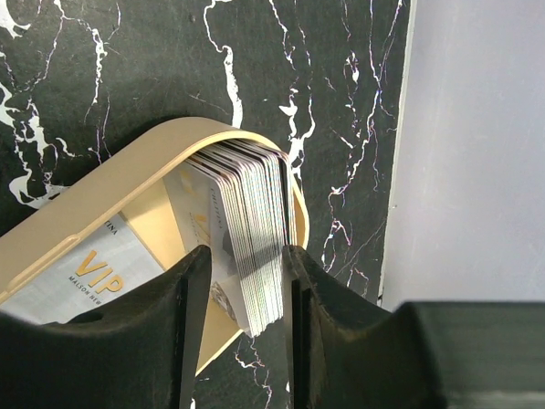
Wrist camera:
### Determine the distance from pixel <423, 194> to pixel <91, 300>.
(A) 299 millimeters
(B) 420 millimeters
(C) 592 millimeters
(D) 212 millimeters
A

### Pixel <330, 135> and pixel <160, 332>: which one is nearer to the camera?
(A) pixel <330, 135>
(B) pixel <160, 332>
B

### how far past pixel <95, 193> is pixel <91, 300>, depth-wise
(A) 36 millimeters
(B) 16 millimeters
A

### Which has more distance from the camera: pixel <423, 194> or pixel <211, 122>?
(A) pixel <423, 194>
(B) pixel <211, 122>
A

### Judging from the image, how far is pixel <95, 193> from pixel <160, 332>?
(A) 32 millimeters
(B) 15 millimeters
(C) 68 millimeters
C

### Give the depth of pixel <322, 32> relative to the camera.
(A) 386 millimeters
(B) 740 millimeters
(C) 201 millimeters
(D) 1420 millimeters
C

